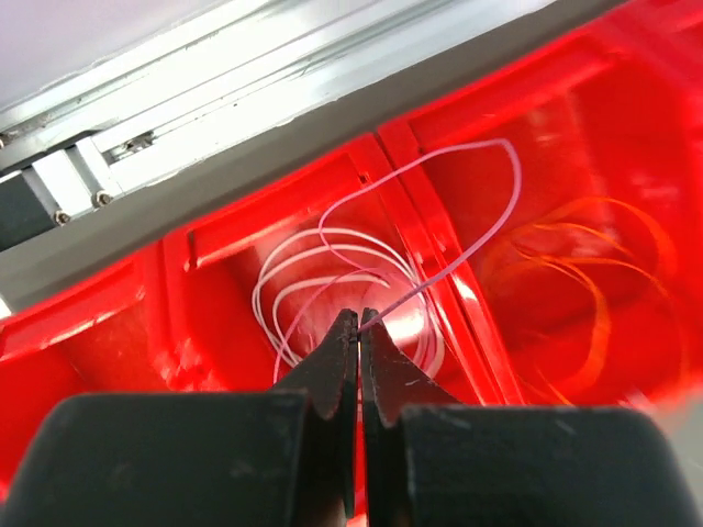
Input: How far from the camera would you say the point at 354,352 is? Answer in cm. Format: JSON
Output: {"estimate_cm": 10.2}
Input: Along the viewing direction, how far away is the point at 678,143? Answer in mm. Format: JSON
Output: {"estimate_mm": 178}
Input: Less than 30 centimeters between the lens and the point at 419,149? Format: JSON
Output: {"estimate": true}
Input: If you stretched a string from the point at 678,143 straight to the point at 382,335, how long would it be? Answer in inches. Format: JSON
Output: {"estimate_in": 6.3}
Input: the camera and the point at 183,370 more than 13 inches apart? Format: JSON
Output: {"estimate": false}
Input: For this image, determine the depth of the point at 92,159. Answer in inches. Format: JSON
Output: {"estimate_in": 9.9}
